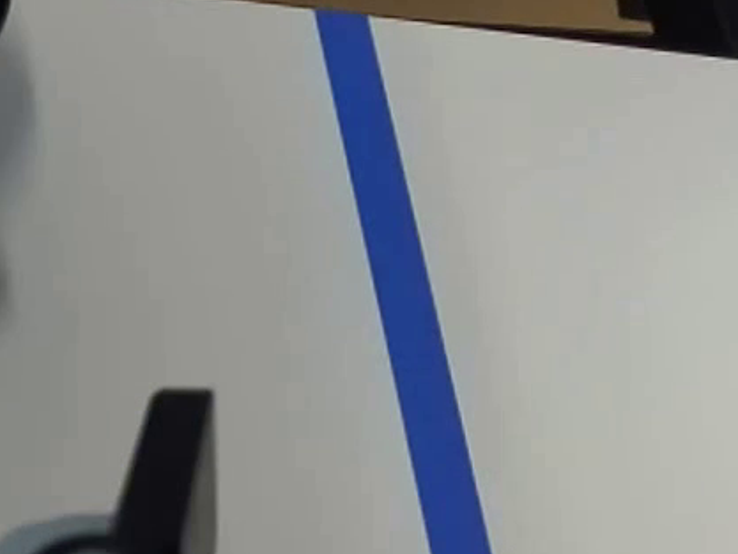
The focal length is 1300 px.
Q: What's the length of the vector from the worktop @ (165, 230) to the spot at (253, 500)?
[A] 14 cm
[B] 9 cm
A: B
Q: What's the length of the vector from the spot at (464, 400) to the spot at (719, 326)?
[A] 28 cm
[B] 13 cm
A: B
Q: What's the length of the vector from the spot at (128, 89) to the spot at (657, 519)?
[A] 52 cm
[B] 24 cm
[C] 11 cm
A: B
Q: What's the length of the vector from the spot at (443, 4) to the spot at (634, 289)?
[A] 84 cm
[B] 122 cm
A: B
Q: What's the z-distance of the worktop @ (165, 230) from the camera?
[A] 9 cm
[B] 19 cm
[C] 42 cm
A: C
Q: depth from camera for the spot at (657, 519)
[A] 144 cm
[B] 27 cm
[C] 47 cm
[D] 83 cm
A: C
